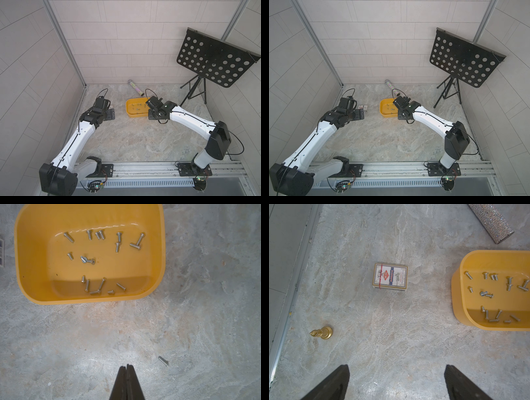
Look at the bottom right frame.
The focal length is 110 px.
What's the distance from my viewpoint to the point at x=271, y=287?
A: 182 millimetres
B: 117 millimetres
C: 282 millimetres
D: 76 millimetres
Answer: C
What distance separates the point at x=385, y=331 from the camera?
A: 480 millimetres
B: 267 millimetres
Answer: B
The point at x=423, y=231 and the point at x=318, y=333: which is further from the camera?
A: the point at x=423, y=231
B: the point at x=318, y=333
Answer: A
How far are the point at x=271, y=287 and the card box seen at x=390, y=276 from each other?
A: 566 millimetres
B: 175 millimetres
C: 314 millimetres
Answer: C
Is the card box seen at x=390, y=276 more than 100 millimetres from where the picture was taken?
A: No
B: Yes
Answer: B
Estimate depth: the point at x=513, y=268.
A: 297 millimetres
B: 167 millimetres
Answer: A
